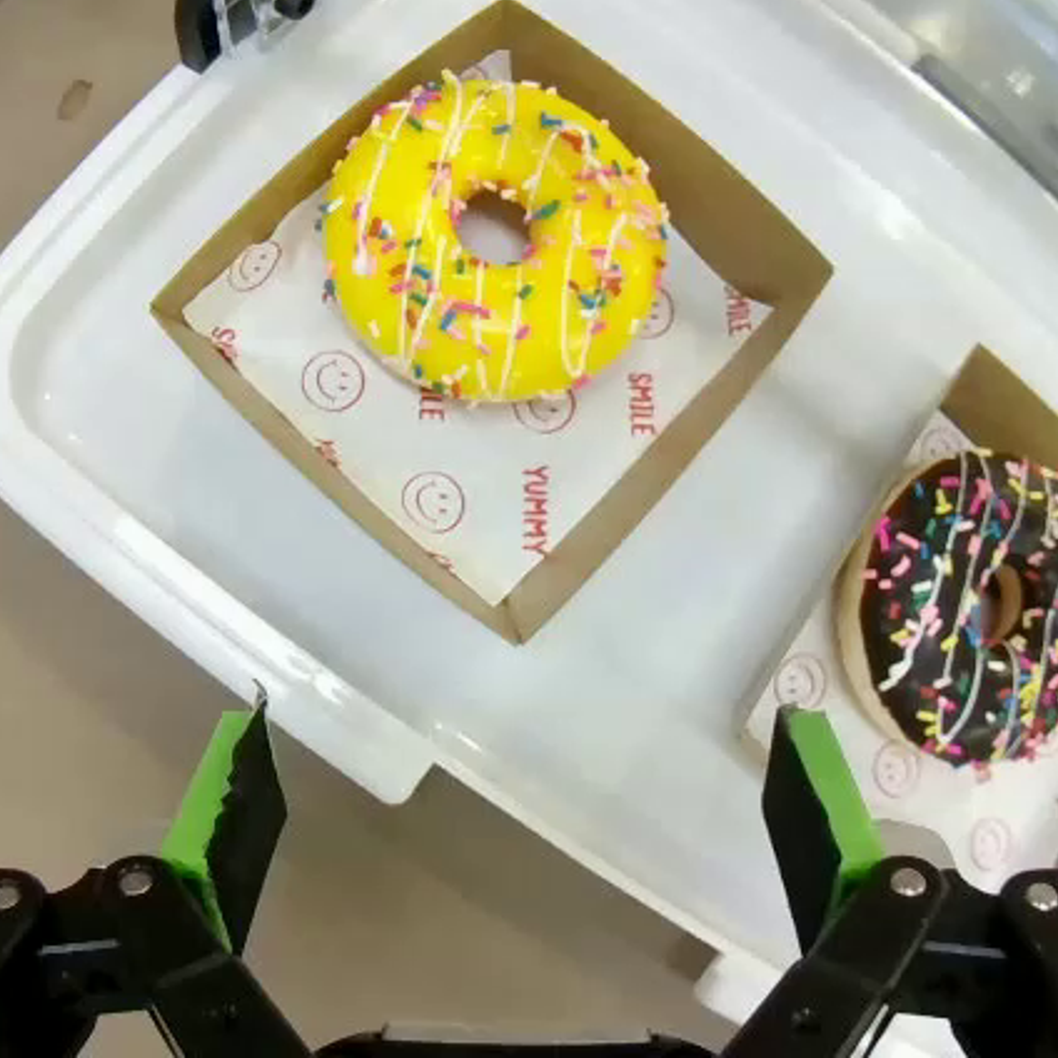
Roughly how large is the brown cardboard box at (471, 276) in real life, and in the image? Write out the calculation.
Physical size ≈ 13.4 cm
Opposite edges: (320, 137), (681, 470)
Size in pixels = √((681 - 320)² + (470 - 137)²) = 491 px
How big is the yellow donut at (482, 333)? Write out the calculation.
Physical size ≈ 9.2 cm
Opposite edges: (350, 145), (632, 338)
Size in pixels = √((632 - 350)² + (338 - 145)²) = 342 px
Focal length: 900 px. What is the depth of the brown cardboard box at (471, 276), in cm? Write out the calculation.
Depth = focal length × physical size / size in pixels = 900 × 13.4 / 491 = 24.6 cm
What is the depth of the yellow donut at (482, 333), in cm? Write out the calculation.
Depth = focal length × physical size / size in pixels = 900 × 9.2 / 342 = 24.2 cm
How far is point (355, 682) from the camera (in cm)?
23.5
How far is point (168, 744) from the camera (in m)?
0.23
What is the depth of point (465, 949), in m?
0.23
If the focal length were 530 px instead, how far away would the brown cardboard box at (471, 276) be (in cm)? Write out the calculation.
Depth = focal length × physical size / size in pixels = 530 × 13.4 / 491 = 14.5 cm
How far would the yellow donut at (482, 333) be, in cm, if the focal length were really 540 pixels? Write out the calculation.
Depth = focal length × physical size / size in pixels = 540 × 9.2 / 342 = 14.5 cm
